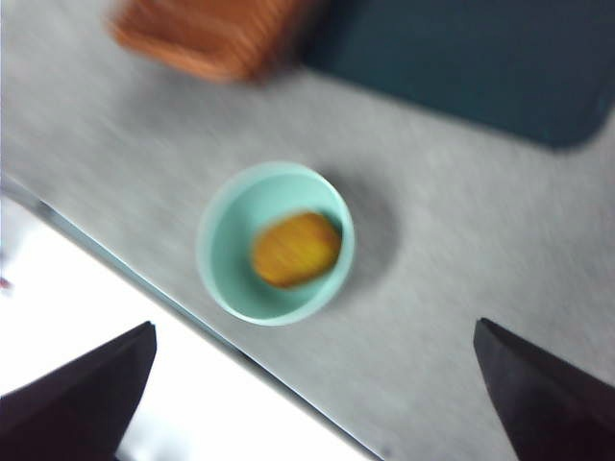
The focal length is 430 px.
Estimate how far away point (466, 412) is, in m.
0.293
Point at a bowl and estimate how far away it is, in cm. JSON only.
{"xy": [223, 241], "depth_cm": 34.4}
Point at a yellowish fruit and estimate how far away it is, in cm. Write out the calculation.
Pixel: (296, 248)
Edge pixels: (256, 270), (336, 229)
Size in the image = sqrt((336 - 256)^2 + (270 - 229)^2) = 90 px
Physical size: about 6.8 cm
Depth = focal length * physical size / size in the image = 430 * 6.8 / 90 = 32.5 cm
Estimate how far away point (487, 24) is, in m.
0.354
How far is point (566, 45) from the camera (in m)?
0.326
